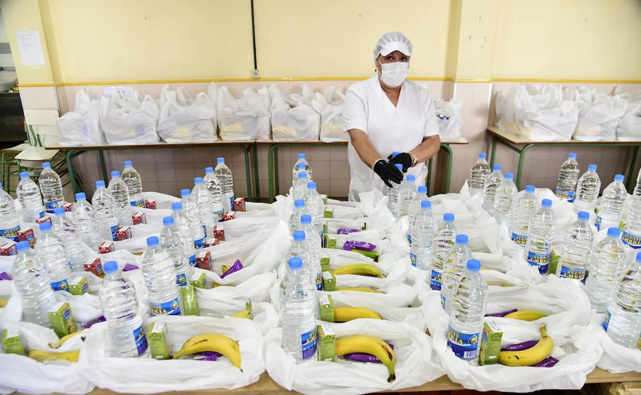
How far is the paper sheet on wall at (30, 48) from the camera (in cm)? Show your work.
Edges: (26, 30), (33, 65)
Actual size: about 36.6 cm
Size in pixels = sqrt((33 - 26)^2 + (65 - 30)^2) = 36 px
Focal length: about 410 px
Depth = focal length * actual size / size in pixels = 410 * 36.6 / 36 = 416.8 cm
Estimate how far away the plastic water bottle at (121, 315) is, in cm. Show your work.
Edges: (112, 261), (130, 357)
Actual size: about 31.9 cm
Size in pixels = sqrt((130 - 112)^2 + (357 - 261)^2) = 98 px
Depth = focal length * actual size / size in pixels = 410 * 31.9 / 98 = 133.5 cm
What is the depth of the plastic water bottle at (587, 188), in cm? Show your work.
Edges: (593, 164), (583, 211)
Actual size: about 28.0 cm
Size in pixels = sqrt((593 - 583)^2 + (211 - 164)^2) = 48 px
Depth = focal length * actual size / size in pixels = 410 * 28.0 / 48 = 239.2 cm
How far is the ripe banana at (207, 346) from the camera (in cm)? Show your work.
Edges: (172, 355), (241, 366)
Actual size: about 22.2 cm
Size in pixels = sqrt((241 - 172)^2 + (366 - 355)^2) = 70 px
Depth = focal length * actual size / size in pixels = 410 * 22.2 / 70 = 130.0 cm
